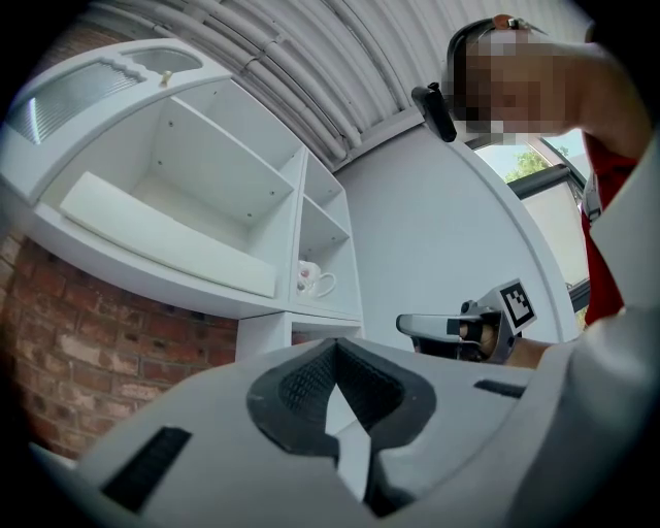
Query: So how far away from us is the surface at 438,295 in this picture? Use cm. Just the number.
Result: 64
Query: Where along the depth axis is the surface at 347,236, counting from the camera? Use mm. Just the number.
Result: 613
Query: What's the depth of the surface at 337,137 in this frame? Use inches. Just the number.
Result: 48
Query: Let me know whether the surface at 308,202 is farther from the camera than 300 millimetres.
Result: yes
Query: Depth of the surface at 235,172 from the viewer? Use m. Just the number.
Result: 0.33
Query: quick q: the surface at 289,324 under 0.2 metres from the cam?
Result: no
